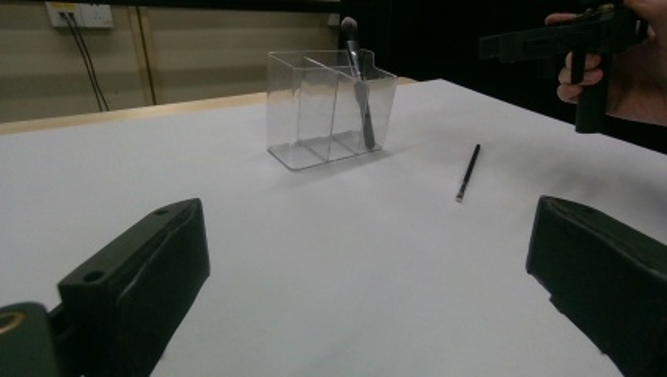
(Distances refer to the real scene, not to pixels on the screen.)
**Question:** So how far is the spot at (x=405, y=289) from the spot at (x=47, y=109)?
**Answer:** The straight-line distance between the spot at (x=405, y=289) and the spot at (x=47, y=109) is 1.474 m.

**Question:** At what distance from the camera does the spot at (x=115, y=43) appear?
**Answer:** Relative to the camera, the spot at (x=115, y=43) sits at a depth of 1.246 m.

**Question:** Depth of the spot at (x=47, y=109) from the viewer?
**Answer:** The depth of the spot at (x=47, y=109) is 1.194 m.

**Question:** What distance separates the spot at (x=244, y=110) from the spot at (x=115, y=43)?
**Answer:** The real-world distance between the spot at (x=244, y=110) and the spot at (x=115, y=43) is approximately 1.132 m.

**Question:** Measure how far the spot at (x=145, y=88) and the spot at (x=261, y=74) are from each other.
**Answer:** As the crow flies, the spot at (x=145, y=88) to the spot at (x=261, y=74) is 0.534 m.

**Question:** What is the depth value of the spot at (x=244, y=110)?
**Answer:** From the lens, the spot at (x=244, y=110) is about 0.456 m away.

**Question:** How far away from the viewer does the spot at (x=261, y=74) sit?
**Answer:** The distance between the lens and the spot at (x=261, y=74) is 1.686 m.

**Question:** Depth of the spot at (x=145, y=88) minus depth of the spot at (x=559, y=250)?
**Answer:** The distance from the camera to the spot at (x=145, y=88) exceeds that to the spot at (x=559, y=250) by 1.306 m.

